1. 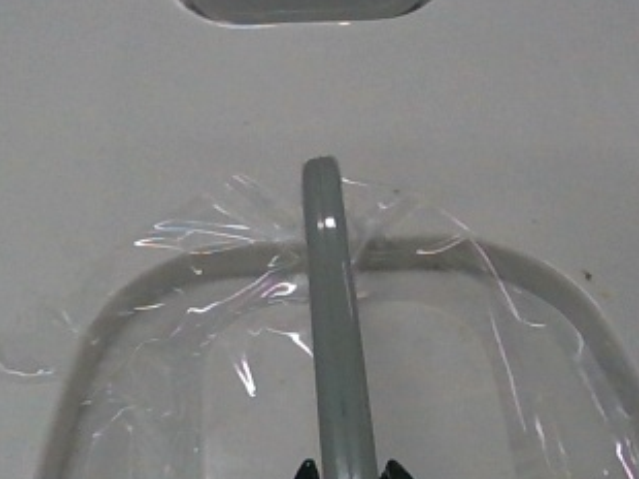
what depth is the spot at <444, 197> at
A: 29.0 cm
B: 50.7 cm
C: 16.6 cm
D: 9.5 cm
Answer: C
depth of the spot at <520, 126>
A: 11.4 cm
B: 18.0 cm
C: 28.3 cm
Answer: B
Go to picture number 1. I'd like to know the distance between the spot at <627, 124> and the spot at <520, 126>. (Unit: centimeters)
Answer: 2.3 cm
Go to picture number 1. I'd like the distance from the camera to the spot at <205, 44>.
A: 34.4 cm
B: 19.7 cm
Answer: B
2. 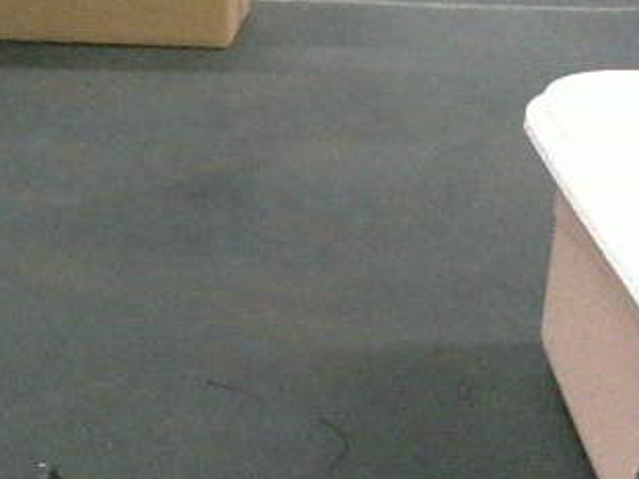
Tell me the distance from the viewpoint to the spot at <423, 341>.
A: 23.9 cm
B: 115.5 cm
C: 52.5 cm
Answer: C
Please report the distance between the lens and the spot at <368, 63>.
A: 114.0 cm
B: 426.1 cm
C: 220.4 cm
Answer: A
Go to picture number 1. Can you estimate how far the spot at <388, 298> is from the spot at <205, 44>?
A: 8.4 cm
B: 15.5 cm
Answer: A
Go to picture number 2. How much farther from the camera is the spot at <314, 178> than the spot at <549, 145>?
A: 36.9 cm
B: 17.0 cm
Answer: A
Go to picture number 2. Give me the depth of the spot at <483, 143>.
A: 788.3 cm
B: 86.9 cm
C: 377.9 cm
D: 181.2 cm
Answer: B
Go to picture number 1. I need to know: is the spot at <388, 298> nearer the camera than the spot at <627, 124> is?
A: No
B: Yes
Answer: B
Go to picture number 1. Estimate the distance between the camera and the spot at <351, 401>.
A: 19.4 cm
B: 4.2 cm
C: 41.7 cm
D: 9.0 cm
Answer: D
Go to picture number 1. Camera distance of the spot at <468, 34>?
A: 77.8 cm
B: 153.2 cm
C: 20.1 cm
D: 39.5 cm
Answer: C
